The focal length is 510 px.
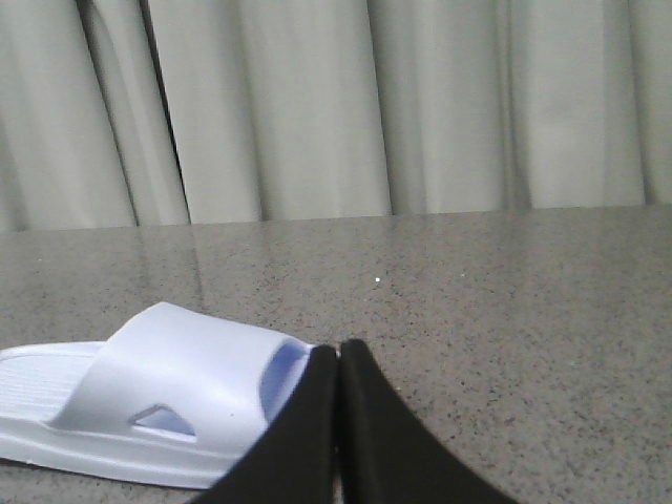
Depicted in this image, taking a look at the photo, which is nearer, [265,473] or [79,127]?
[265,473]

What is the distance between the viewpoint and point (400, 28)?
59.0cm

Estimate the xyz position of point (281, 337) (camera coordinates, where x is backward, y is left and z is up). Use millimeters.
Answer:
(-287, 32, -54)

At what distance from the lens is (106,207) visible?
69.0 centimetres

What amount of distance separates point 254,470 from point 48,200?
2.494 feet

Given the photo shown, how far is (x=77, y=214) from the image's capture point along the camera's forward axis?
2.309ft

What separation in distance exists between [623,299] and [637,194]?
0.283 meters

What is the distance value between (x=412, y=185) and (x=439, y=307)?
0.913 feet

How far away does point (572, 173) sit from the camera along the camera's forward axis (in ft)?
1.986

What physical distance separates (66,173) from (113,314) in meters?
0.345

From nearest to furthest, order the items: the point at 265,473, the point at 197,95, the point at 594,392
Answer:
the point at 265,473 < the point at 594,392 < the point at 197,95

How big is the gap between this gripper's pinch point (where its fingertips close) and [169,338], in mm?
169

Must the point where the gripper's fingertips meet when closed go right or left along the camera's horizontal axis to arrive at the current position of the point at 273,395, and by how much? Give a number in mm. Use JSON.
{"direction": "left", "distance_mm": 35}

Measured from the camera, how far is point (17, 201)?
2.386 ft

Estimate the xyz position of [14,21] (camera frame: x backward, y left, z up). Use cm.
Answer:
(-63.4, 40.0, 27.0)

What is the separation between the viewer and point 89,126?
657mm

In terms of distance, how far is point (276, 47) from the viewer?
62.5cm

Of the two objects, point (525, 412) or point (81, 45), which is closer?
point (525, 412)

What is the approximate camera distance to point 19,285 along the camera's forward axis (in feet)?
1.678

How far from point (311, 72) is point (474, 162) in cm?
22.1

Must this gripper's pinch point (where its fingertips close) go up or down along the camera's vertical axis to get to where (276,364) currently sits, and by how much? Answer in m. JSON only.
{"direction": "down", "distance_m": 0.034}

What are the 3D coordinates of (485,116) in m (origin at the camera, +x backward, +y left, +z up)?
(-0.596, -0.168, 0.145)

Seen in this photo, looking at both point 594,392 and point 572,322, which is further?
point 572,322

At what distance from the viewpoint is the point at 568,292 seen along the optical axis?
0.398 m

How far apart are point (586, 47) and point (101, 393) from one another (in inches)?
22.46

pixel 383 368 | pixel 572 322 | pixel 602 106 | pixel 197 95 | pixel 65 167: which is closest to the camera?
pixel 383 368

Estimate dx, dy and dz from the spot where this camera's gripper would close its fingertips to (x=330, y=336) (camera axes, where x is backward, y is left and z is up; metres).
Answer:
(-0.244, 0.007, -0.035)
